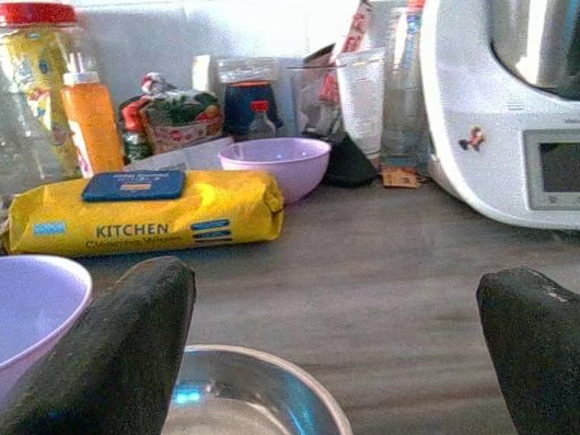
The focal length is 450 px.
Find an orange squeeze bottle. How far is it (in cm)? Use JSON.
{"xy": [93, 122], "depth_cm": 51.1}
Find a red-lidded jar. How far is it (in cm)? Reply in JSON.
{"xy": [33, 56], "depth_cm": 59.6}
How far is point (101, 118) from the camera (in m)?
0.514
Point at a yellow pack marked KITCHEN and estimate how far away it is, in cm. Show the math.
Position in the image: (148, 215)
Opposite edges: (8, 220), (282, 202)
Apparent size = sqrt((282 - 8)^2 + (220 - 202)^2) = 275 px
True size ≈ 23.8 cm
Depth = focal length * true size / apparent size = 450 * 23.8 / 275 = 38.9 cm
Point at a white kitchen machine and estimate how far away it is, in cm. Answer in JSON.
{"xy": [542, 115], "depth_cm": 42.4}
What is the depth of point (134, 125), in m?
0.560
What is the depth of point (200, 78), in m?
0.633
